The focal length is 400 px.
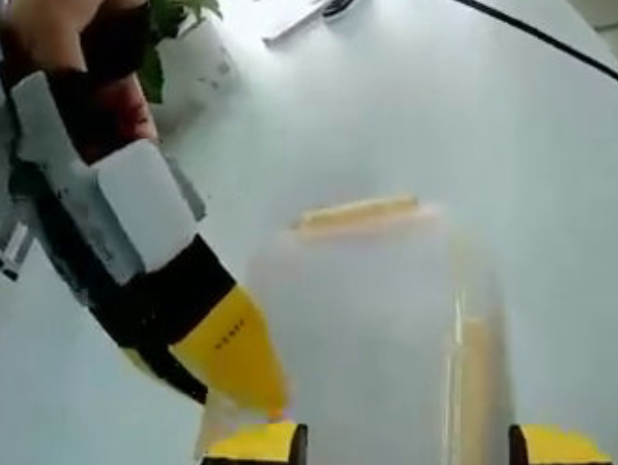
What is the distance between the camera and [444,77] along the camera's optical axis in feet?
1.087

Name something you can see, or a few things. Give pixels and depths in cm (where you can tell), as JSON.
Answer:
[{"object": "clear plastic container", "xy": [381, 398]}, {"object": "yellow latch", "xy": [358, 214], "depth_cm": 28.8}, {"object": "white table", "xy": [568, 154], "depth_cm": 21.6}, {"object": "black cable", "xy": [530, 30]}]

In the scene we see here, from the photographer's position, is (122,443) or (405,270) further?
(122,443)

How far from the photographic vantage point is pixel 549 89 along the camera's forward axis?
0.257 m

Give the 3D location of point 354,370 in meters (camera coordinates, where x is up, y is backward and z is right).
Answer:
(-0.079, -0.219, 0.024)

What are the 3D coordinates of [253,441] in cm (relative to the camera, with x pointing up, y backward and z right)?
(-5.4, -9.5, -1.8)

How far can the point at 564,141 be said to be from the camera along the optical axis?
223 millimetres

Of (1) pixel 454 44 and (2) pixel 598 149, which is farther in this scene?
(1) pixel 454 44

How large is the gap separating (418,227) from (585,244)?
0.352ft

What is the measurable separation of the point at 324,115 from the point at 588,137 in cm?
25.6

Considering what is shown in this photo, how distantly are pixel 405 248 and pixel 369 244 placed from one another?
2.7 centimetres

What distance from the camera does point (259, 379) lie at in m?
0.124

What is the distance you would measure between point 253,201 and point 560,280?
27.3 centimetres

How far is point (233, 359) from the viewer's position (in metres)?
0.119

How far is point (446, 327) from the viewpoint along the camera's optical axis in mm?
203

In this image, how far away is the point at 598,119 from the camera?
217 millimetres

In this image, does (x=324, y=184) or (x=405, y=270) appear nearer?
(x=405, y=270)

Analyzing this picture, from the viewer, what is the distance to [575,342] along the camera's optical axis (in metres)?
0.157
